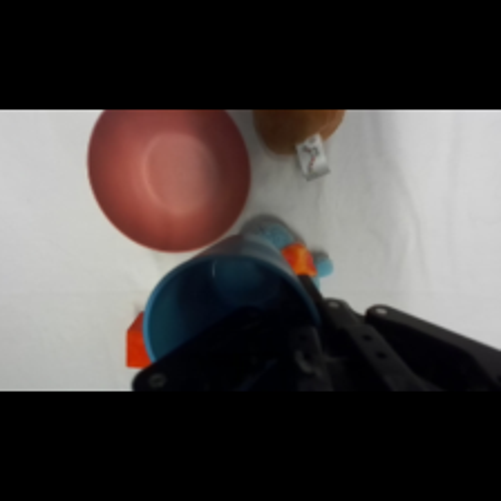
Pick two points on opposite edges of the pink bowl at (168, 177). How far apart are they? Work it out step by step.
Physical size ≈ 17.2 cm
Edges: (90, 181), (249, 181)
Size in the image = 249 - 90 = 159 px
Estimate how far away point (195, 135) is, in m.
0.328
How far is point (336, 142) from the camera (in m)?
0.337
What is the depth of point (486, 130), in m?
0.333
